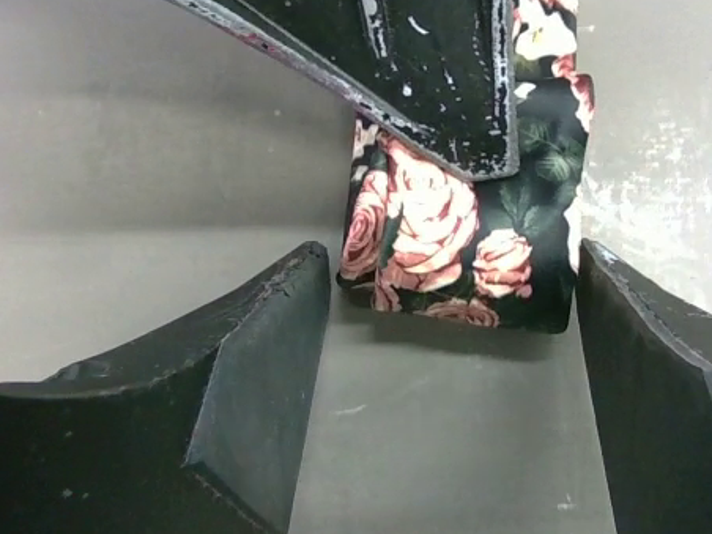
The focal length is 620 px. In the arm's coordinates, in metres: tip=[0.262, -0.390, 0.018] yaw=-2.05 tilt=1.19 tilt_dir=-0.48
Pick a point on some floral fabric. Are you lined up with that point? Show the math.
Floral fabric: pixel (446, 248)
Going straight down, the gripper lands at: (449, 258)
Gap right in the picture ≈ -0.001 m
Gap up in the picture ≈ -0.003 m
Picture right, in the arm's axes = (cos(yaw), sin(yaw)) = (cos(-2.05), sin(-2.05)) = (-0.461, -0.887)
Picture up, in the arm's axes = (-sin(yaw), cos(yaw)) = (0.887, -0.461)
Move = gap right × picture right + gap up × picture up = -0.001 × (-0.461, -0.887) + (-0.003) × (0.887, -0.461) = (-0.002, 0.002) m
Target = tip + move = (0.262, -0.390) + (-0.002, 0.002) = (0.260, -0.388) m
Length of the move = √((-0.002)² + 0.002²) = 0.003 m
Lined up (within 0.02 m)? 0.003 < 0.02, so yes
